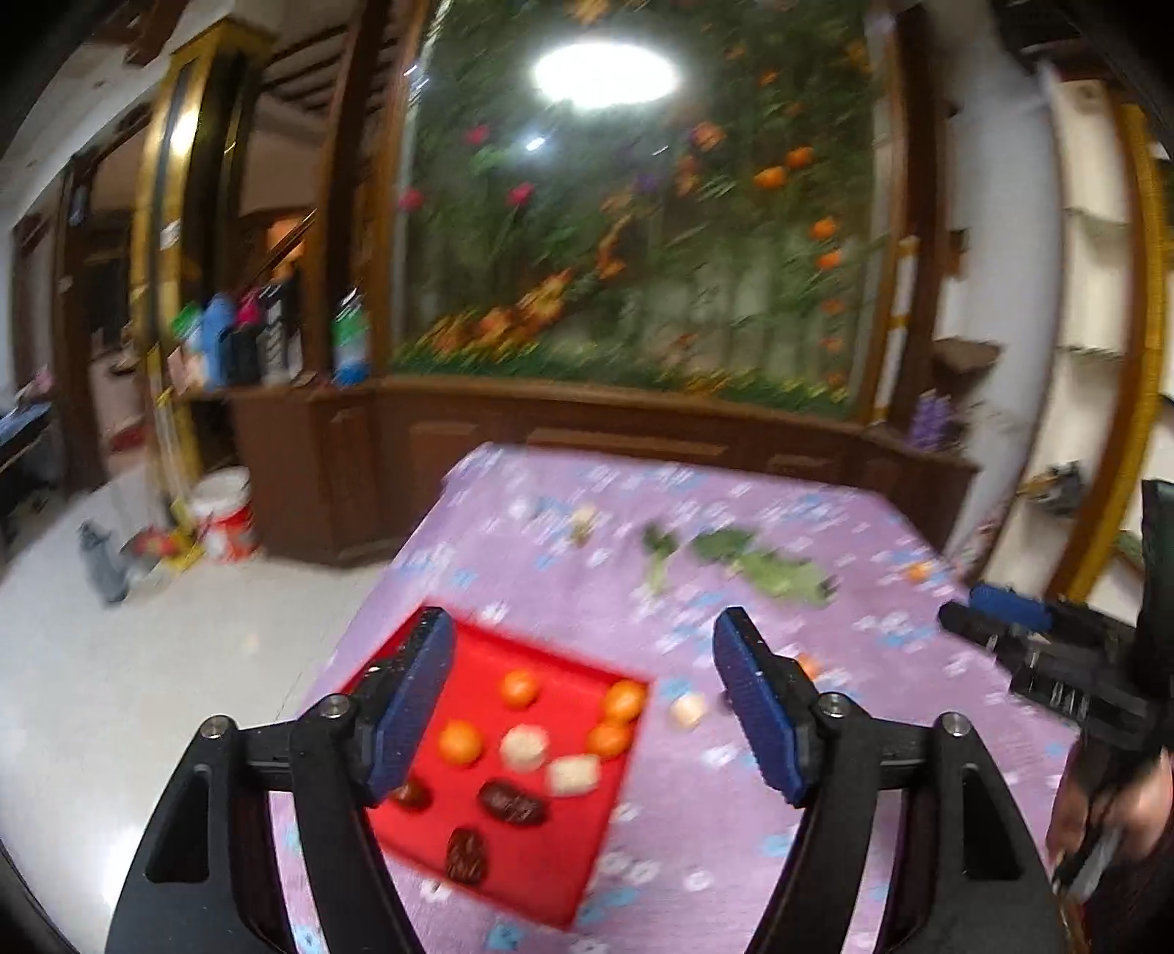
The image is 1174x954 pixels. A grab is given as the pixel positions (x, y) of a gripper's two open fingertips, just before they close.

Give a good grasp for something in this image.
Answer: [[456, 783], [467, 721]]

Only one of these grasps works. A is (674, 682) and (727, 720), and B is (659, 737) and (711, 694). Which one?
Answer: B

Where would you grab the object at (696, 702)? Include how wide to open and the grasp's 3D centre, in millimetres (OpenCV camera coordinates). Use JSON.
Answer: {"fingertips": [[661, 705], [710, 723]], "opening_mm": 49, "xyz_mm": [91, 200, 367]}

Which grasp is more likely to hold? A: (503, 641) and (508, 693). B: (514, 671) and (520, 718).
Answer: B

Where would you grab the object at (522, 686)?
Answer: [[488, 693], [550, 695]]

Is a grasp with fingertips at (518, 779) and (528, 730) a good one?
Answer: Yes

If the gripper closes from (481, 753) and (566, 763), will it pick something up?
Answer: No

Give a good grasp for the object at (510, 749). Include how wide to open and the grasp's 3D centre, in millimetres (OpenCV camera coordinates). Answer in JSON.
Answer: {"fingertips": [[522, 723], [527, 787]], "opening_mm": 62, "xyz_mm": [-48, 204, 310]}

